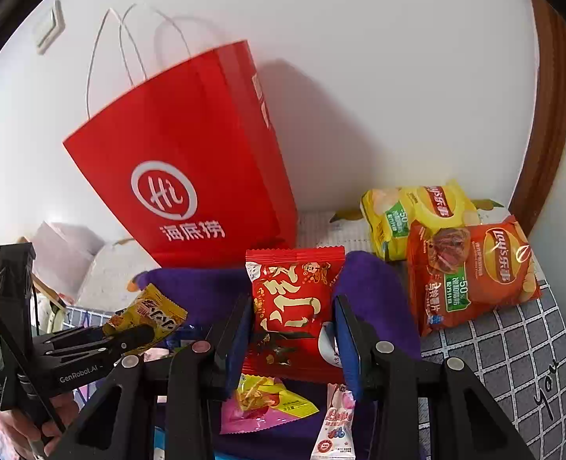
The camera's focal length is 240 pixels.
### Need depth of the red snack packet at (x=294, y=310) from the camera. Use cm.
10.7 centimeters.

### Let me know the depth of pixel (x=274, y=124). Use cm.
30.4 centimeters.

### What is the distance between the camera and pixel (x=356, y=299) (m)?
0.244 meters.

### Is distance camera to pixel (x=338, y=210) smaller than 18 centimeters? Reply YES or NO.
NO.

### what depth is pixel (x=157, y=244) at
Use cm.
31.9 centimeters.

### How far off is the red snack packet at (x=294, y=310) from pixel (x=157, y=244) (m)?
0.283 meters.

